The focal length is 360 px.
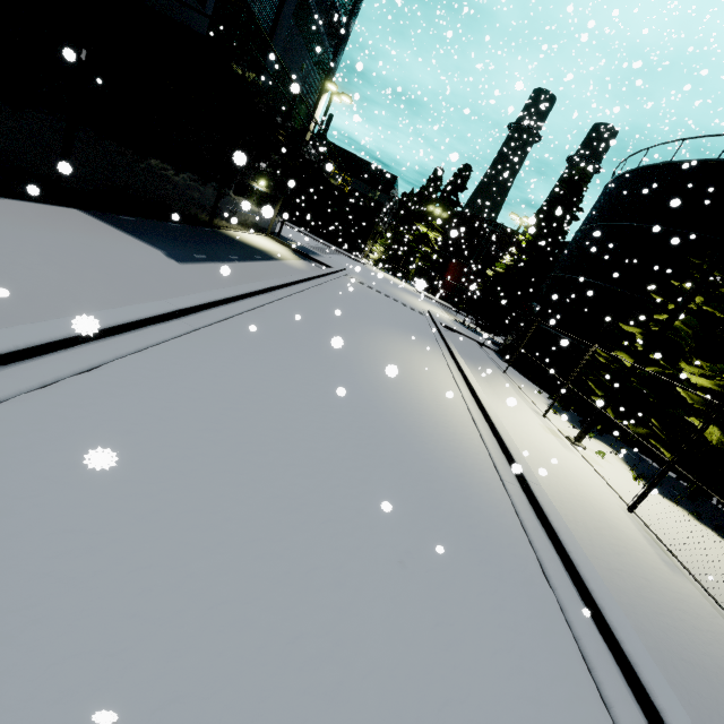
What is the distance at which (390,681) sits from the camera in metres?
2.83

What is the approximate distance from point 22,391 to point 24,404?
0.49ft

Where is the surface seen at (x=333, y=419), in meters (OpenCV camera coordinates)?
(-0.49, 0.98, 6.19)

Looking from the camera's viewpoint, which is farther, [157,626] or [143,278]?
[143,278]

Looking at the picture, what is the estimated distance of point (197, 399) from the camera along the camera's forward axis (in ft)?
16.1

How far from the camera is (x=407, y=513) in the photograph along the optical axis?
482 cm

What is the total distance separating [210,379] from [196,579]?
3205 millimetres

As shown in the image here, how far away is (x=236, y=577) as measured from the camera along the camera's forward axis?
299cm

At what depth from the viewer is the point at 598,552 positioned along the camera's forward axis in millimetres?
6453

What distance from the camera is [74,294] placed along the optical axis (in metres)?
6.35

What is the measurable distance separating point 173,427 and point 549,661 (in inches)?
187

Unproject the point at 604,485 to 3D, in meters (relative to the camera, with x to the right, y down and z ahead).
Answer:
(6.35, 3.24, 9.47)

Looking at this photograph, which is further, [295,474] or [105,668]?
[295,474]

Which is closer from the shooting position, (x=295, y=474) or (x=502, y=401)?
(x=295, y=474)

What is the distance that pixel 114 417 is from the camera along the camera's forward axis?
155 inches

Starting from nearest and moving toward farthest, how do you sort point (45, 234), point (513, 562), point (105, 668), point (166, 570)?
1. point (105, 668)
2. point (166, 570)
3. point (513, 562)
4. point (45, 234)

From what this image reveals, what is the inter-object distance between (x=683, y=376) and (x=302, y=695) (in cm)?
1279

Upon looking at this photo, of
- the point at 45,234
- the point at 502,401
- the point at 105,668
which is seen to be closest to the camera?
the point at 105,668

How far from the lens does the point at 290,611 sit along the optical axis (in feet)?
9.66

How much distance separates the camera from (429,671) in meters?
3.03

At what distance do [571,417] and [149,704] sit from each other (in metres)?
17.6

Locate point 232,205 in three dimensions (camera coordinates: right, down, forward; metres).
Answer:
(-6.71, -8.12, 18.77)

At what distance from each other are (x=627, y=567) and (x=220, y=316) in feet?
29.6
